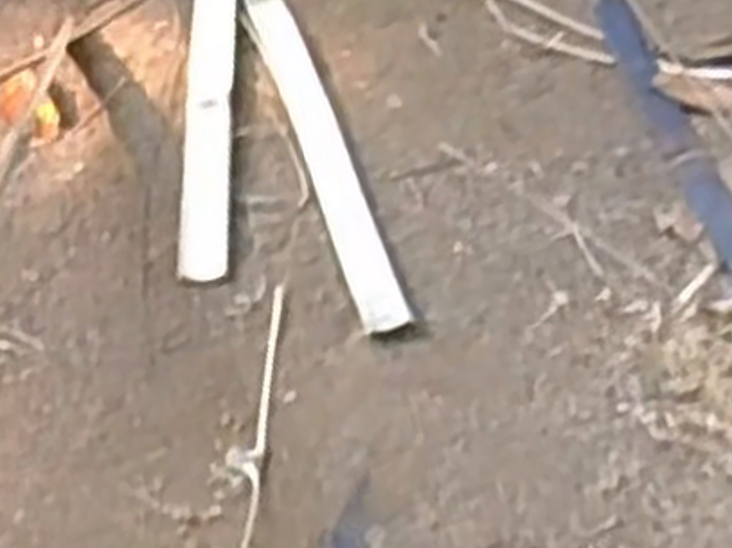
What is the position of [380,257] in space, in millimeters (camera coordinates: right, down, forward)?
(10, -13, 1038)

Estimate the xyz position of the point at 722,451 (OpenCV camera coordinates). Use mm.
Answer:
(238, 119, 958)

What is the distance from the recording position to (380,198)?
1104 mm

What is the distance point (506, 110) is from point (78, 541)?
1.768ft

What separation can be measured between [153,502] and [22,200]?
0.966 ft

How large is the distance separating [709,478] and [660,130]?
0.352 m

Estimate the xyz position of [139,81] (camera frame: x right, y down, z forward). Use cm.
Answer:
(-19.7, -16.7, 117.0)

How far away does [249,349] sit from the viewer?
38.49 inches

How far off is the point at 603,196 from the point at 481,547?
1.128 feet

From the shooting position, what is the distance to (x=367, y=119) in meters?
1.157

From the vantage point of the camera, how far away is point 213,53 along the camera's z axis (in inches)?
46.30

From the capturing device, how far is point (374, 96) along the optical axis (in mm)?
1178

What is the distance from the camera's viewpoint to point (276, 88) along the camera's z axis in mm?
1174

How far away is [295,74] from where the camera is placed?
3.882 ft

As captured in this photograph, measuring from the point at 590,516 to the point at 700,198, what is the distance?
324 mm

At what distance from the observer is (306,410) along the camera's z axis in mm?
949

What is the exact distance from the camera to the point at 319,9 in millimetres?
1261
